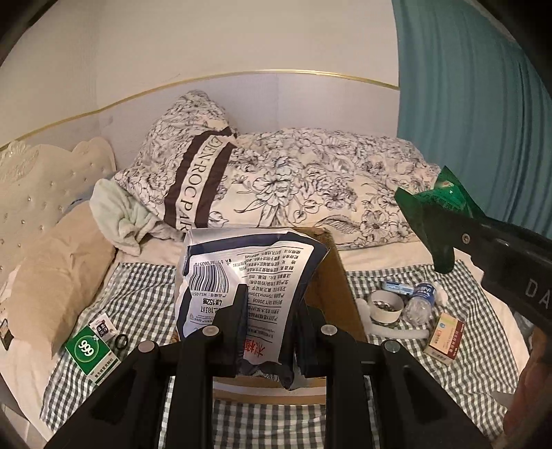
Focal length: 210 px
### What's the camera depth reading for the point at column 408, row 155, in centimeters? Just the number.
67.3

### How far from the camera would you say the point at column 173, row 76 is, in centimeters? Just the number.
92.8

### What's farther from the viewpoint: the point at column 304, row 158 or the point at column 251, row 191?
point at column 304, row 158

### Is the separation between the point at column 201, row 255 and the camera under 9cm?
Nope

